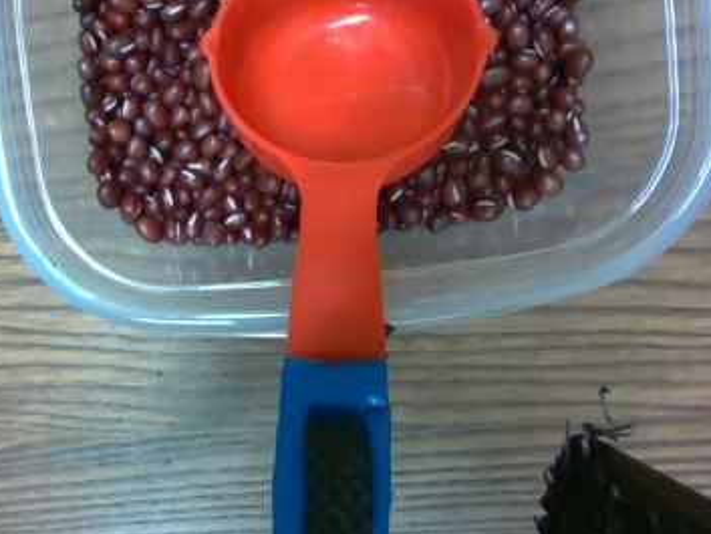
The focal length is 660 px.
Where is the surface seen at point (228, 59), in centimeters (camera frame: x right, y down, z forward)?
(-3.1, -5.1, 15.4)

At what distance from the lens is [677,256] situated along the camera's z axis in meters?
0.224

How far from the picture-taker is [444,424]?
22.8 centimetres

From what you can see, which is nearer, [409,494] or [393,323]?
[393,323]

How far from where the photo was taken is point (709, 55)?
0.462 feet

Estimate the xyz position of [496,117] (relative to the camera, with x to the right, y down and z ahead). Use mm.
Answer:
(37, -40, 183)

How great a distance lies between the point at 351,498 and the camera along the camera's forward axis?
0.113 metres

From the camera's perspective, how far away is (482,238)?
0.219m

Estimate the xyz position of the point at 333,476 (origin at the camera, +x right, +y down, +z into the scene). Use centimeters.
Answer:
(-0.4, 3.5, 11.4)

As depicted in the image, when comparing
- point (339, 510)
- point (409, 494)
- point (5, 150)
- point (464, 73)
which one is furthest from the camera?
point (409, 494)

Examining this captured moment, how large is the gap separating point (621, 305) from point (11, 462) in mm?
214

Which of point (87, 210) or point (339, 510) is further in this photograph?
point (87, 210)

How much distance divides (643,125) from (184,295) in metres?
0.154

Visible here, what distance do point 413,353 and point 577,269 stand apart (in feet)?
0.279

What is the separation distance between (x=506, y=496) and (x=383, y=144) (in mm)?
134

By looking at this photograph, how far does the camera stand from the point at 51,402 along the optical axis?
0.219 m

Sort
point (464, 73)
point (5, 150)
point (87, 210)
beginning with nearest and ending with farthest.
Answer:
point (5, 150), point (464, 73), point (87, 210)

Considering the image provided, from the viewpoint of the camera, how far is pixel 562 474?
105 mm

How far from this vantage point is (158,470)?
0.737 feet

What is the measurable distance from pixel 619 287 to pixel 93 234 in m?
0.172

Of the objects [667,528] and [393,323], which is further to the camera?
[393,323]

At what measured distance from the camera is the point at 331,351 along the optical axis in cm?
12.7

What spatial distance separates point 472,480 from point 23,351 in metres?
0.160
